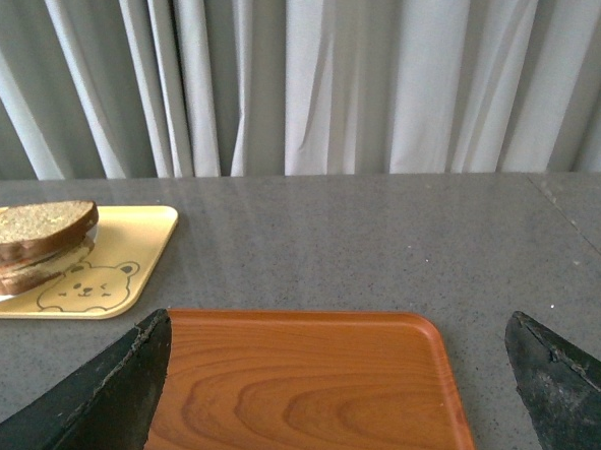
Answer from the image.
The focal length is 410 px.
The point at column 537, row 126 is how far from the point at column 553, row 373?
(A) 122.3 cm (B) 68.4 cm
B
Which of the wood-grain tray at pixel column 305, row 388 and the point at column 452, row 240 is at the greater distance from the camera?
(A) the point at column 452, row 240 (B) the wood-grain tray at pixel column 305, row 388
A
Which object has the greater depth, the point at column 553, row 373 or the point at column 82, row 161?
(A) the point at column 82, row 161 (B) the point at column 553, row 373
A
Quick one: the point at column 537, row 126 nearer the lens than the point at column 554, row 297?
(A) Yes (B) No
B
